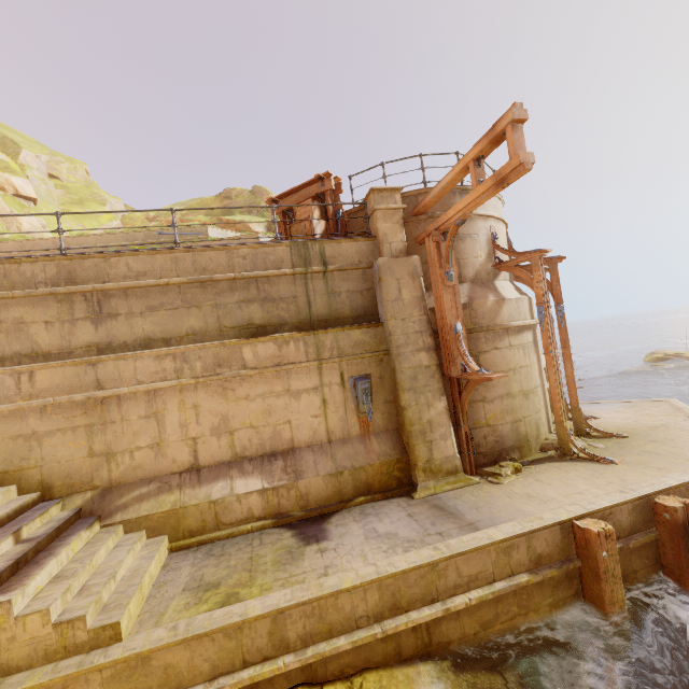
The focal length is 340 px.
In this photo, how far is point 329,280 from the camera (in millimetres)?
8094

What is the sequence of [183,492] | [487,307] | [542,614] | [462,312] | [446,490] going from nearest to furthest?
1. [542,614]
2. [183,492]
3. [446,490]
4. [462,312]
5. [487,307]

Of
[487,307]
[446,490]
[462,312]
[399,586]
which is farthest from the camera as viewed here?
[487,307]

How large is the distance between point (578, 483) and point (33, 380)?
10.7 meters

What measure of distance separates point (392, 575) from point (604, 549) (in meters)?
3.35

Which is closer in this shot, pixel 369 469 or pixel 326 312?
pixel 369 469

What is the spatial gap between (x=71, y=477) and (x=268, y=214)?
23.6m

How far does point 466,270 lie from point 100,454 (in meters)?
9.06

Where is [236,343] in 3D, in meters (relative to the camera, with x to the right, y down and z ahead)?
(-2.30, -0.01, 7.33)

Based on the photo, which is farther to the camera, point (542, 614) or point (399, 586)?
point (542, 614)

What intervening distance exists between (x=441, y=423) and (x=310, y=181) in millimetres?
7119

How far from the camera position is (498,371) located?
27.6ft

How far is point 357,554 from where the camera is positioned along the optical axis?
5.49 meters

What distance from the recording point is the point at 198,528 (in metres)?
6.61

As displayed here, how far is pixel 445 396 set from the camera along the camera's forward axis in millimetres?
7875

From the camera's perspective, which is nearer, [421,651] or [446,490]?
[421,651]

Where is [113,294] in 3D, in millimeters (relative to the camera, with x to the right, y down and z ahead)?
(-4711, -1021, 7027)

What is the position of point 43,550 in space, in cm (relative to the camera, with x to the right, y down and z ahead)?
(-453, 311, 519)

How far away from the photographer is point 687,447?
7.81 m

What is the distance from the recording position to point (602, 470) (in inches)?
285

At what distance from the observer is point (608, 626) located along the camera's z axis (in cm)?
527

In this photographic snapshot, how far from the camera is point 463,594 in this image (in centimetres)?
519

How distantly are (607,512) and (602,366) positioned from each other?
1588 inches
